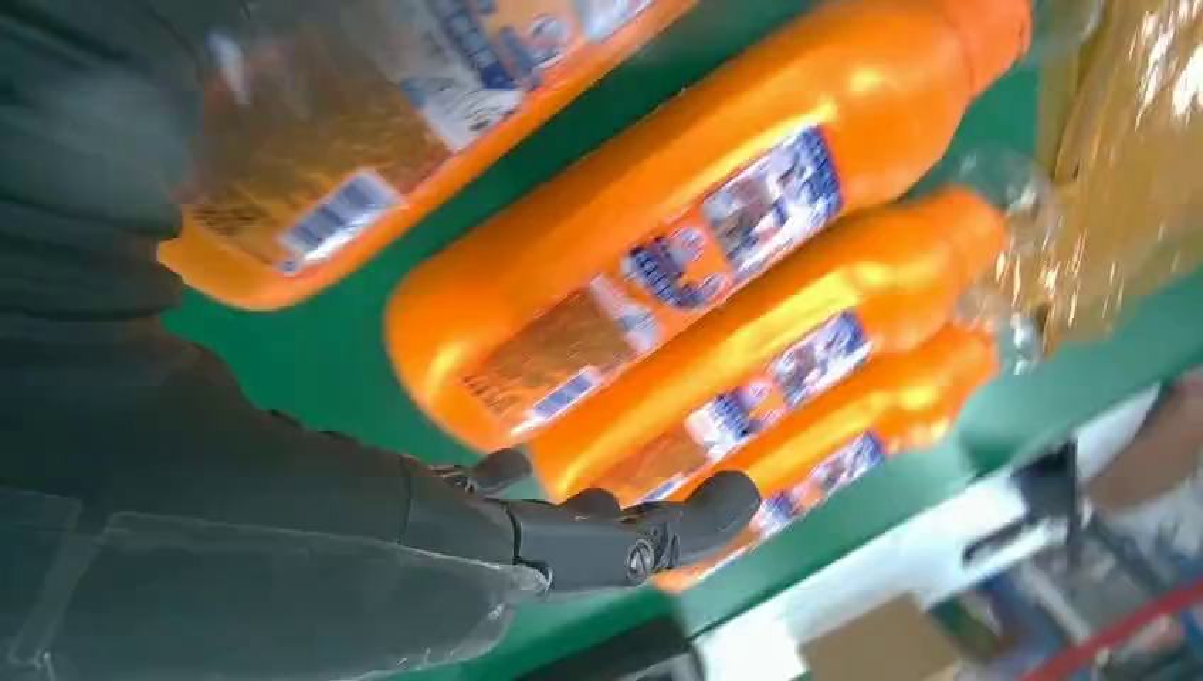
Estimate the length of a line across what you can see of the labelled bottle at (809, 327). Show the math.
Physical span ≈ 26.8 cm
Endpoints: (545, 487), (999, 212)
Apparent span = √((999 - 545)² + (487 - 212)²) = 531 px
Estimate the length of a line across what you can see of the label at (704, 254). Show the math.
Physical span ≈ 15.7 cm
Endpoints: (490, 411), (832, 162)
Apparent span = √((832 - 490)² + (411 - 162)²) = 423 px
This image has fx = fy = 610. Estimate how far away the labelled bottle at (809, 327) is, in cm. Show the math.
Distance = focal length × physical span / apparent span = 610 × 26.8 / 531 = 30.8 cm
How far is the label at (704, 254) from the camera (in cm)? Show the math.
Distance = focal length × physical span / apparent span = 610 × 15.7 / 423 = 22.6 cm
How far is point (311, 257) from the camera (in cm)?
17.2
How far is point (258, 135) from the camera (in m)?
0.145
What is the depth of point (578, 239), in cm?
21.6
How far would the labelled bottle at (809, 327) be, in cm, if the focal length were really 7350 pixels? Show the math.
Distance = focal length × physical span / apparent span = 7350 × 26.8 / 531 = 371.0 cm
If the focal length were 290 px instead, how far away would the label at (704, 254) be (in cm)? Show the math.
Distance = focal length × physical span / apparent span = 290 × 15.7 / 423 = 10.8 cm
